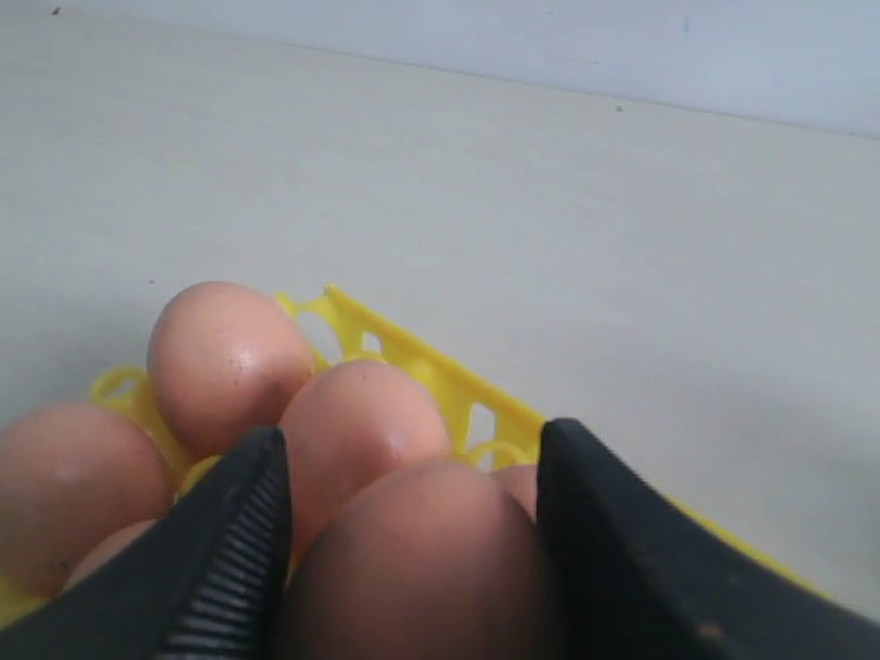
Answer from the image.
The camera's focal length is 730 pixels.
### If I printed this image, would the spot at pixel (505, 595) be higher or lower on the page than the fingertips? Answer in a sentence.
In the image, the spot at pixel (505, 595) appears lower than the fingertips.

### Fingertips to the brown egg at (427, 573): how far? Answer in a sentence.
The gap between the jaw tips and the brown egg at (427, 573) is about 1.1 inches.

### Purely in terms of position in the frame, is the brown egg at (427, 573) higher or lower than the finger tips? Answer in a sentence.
The brown egg at (427, 573) is lower in the frame.

